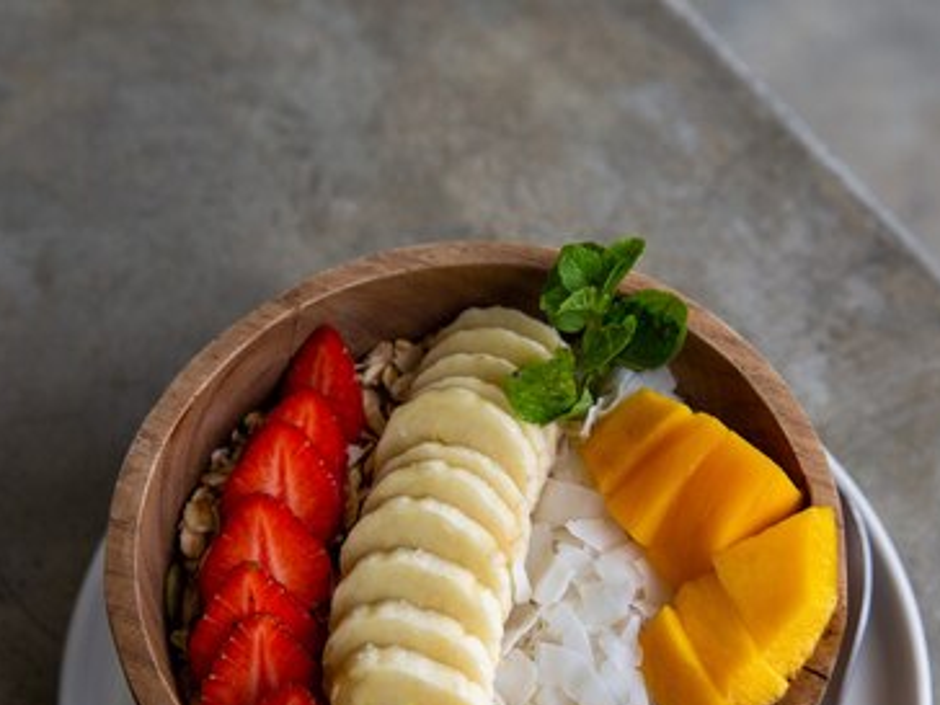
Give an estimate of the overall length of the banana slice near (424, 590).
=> 3 centimeters
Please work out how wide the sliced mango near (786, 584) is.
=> 3 centimeters
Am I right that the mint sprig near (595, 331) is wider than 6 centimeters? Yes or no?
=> no
